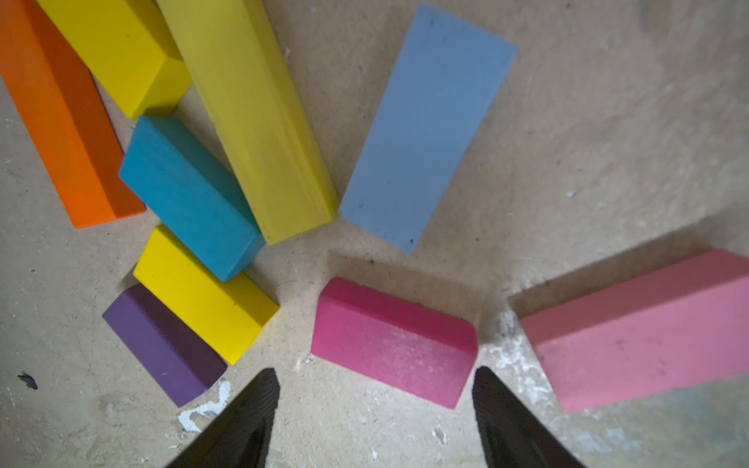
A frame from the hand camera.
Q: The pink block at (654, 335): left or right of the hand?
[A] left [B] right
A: B
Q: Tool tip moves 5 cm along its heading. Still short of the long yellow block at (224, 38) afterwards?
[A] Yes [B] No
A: B
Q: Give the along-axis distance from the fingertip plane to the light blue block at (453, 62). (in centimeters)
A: 1.9 cm.
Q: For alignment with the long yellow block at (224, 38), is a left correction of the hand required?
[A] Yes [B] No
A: A
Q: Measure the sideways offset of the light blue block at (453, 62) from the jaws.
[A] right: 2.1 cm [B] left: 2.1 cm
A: A
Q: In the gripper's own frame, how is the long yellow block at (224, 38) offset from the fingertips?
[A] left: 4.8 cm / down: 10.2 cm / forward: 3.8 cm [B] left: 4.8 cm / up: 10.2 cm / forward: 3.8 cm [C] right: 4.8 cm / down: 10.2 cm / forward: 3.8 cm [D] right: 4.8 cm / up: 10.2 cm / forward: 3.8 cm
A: B
